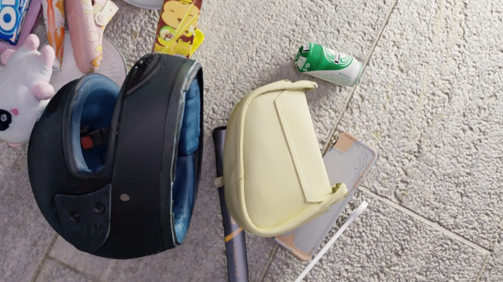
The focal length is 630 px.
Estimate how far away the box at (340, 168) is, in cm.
101.8
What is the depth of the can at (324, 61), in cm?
104.5
